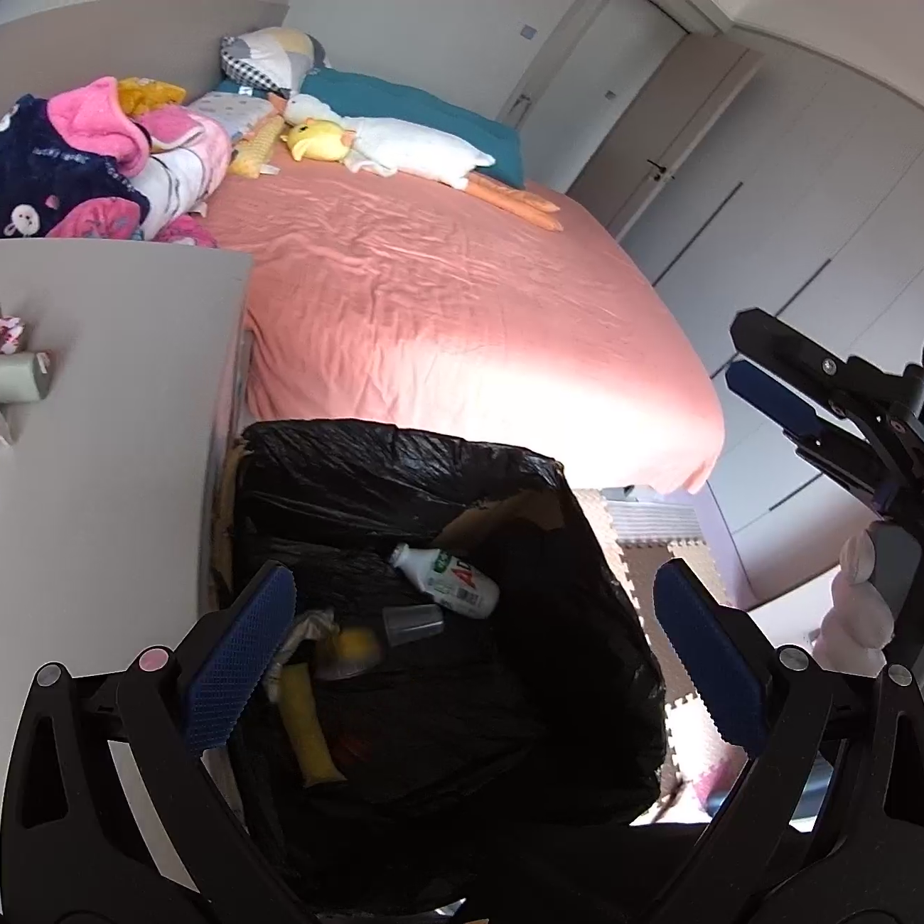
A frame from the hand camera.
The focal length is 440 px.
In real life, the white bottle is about 142mm long.
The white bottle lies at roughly 507mm from the camera.
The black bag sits 449mm from the camera.
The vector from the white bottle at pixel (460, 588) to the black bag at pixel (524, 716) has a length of 178mm.
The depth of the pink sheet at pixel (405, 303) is 838mm.
